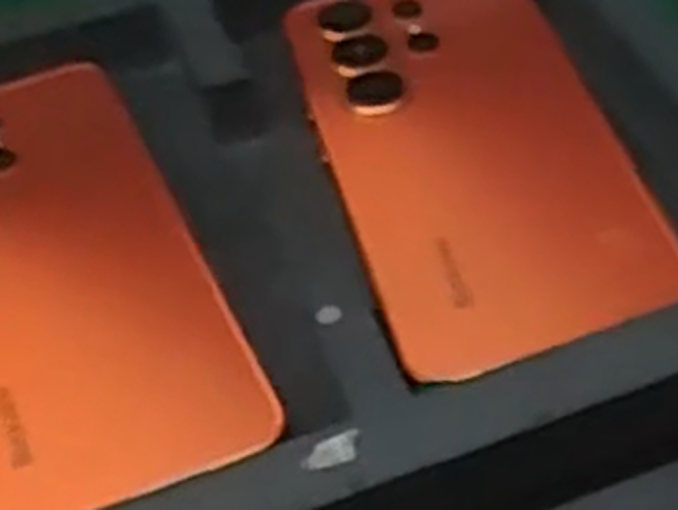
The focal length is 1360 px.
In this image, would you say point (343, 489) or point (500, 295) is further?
point (500, 295)

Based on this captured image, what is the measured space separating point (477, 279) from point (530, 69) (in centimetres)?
8.9

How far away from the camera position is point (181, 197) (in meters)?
0.380

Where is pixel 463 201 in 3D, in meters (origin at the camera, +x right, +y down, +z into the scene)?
(0.033, -0.014, 0.362)

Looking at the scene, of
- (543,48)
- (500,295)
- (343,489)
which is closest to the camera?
(343,489)

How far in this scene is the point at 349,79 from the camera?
1.327ft

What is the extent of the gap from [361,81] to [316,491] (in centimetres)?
15.5

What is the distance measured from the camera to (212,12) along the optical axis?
42.7cm

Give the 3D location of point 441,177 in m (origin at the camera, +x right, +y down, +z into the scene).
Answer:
(0.028, -0.021, 0.371)

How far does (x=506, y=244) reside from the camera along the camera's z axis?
13.69 inches

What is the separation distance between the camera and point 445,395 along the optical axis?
0.300m

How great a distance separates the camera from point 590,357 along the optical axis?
303mm

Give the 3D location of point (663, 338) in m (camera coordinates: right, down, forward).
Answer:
(0.073, 0.019, 0.303)

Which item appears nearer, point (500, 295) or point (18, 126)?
point (500, 295)

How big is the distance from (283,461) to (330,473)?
11mm

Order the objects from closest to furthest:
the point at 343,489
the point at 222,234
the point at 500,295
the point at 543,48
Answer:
the point at 343,489 → the point at 500,295 → the point at 222,234 → the point at 543,48

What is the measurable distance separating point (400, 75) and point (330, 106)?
0.93 inches

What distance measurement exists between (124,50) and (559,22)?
133mm

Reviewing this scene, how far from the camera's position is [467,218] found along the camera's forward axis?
35.6cm

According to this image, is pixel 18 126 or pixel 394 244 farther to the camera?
pixel 18 126

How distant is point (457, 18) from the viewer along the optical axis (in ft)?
1.393

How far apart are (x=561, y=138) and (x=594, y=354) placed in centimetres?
9.2

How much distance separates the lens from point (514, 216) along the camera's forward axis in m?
0.355
